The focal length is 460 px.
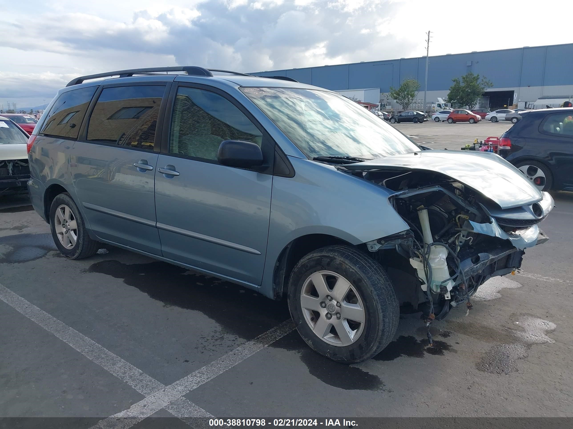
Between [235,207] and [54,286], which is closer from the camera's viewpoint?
[235,207]

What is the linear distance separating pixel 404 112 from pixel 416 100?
81.0ft

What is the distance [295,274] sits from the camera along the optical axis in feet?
10.3

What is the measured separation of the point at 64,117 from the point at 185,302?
8.61 feet

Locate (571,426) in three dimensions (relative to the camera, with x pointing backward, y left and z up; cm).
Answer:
(-243, -151, -113)

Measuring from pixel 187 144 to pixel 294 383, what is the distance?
2.04 metres

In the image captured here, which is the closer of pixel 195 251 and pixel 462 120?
pixel 195 251

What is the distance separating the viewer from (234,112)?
3506 millimetres

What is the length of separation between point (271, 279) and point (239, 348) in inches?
21.0

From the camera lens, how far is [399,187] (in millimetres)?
3141

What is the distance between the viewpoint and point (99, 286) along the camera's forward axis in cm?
440

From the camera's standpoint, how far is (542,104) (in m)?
47.7

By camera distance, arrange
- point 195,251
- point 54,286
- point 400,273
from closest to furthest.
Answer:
1. point 400,273
2. point 195,251
3. point 54,286

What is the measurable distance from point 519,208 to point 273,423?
2223 millimetres

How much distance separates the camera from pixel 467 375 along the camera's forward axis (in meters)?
2.91

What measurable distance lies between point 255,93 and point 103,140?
5.78 ft

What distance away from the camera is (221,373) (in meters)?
2.93

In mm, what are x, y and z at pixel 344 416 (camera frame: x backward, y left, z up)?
(-2516, -319, -1112)

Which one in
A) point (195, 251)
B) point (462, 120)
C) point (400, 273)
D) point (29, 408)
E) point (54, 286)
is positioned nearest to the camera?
point (29, 408)

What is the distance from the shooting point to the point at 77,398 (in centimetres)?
268

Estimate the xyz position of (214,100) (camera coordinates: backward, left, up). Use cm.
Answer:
(-364, 57, 91)

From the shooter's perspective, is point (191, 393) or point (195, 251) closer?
point (191, 393)

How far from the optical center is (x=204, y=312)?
151 inches
